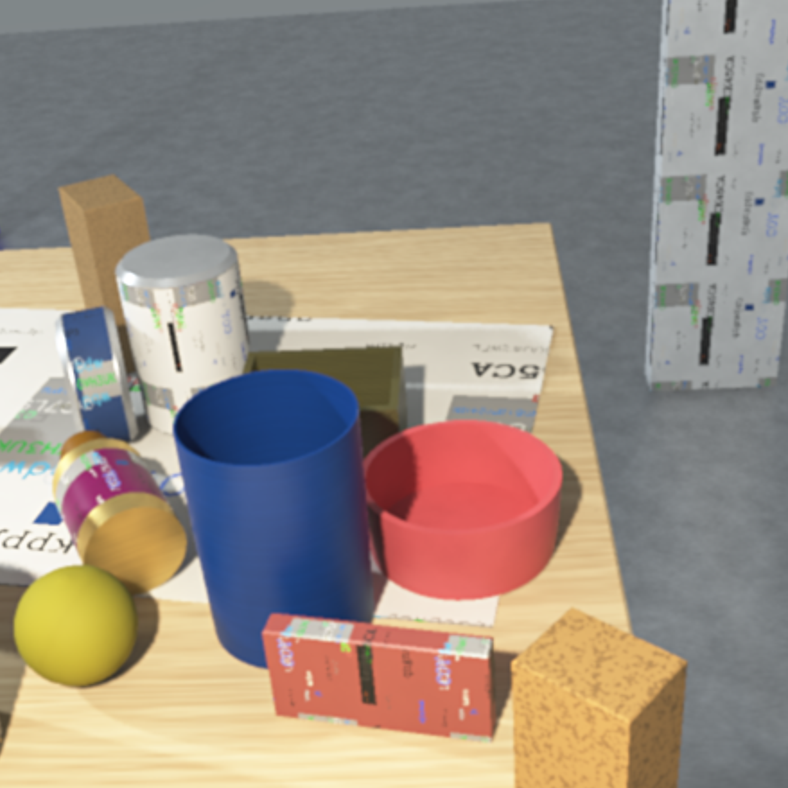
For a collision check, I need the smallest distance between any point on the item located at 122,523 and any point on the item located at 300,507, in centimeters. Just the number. 2.5
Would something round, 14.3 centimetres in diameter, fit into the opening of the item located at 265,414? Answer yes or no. No
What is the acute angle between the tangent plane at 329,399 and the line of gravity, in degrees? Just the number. 0
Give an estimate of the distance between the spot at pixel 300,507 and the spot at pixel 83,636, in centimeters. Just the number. 11.7
